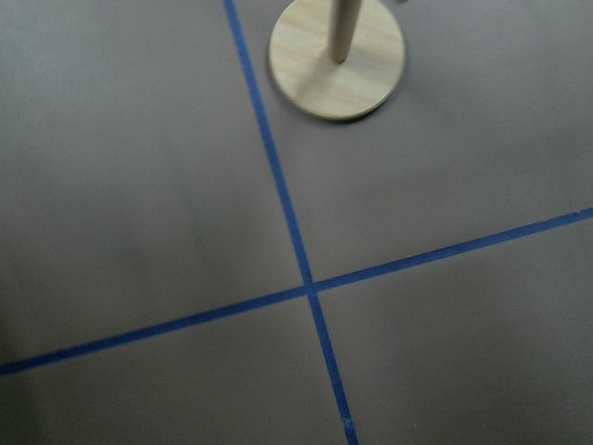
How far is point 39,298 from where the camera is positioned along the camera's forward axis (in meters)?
0.41

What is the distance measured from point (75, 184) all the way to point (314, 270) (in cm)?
24.3

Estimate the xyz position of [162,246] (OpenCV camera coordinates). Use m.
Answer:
(-0.128, 0.020, 0.412)

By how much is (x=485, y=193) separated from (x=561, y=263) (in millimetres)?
99

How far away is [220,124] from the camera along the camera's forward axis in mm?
412

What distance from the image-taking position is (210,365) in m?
0.41

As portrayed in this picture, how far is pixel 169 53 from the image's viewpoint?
412mm

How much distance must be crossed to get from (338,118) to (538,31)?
210 mm

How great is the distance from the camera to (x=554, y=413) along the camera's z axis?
40.9 centimetres

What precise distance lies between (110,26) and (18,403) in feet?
1.23

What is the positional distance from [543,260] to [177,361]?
1.186ft

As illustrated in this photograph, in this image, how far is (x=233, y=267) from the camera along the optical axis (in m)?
0.41

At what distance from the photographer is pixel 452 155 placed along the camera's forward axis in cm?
41.0

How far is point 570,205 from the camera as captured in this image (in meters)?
0.41

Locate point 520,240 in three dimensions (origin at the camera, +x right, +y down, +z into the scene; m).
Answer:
(0.212, 0.015, 0.410)

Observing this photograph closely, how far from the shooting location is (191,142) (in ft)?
1.35

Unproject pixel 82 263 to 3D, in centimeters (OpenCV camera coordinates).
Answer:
(-20.6, 3.7, 41.2)

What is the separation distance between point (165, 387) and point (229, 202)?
0.19m
